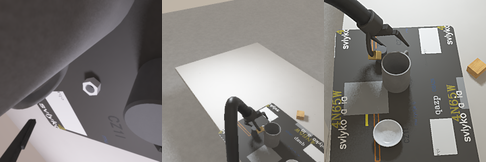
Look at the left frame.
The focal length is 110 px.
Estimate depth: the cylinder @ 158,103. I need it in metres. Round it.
Estimated at 0.06 m.
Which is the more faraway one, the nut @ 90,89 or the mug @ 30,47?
The nut sits farther back.
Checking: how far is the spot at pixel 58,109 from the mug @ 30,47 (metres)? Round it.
About 0.23 m apart.
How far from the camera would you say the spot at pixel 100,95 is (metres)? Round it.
0.15 m or so.
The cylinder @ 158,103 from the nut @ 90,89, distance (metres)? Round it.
Just about 0.09 m.
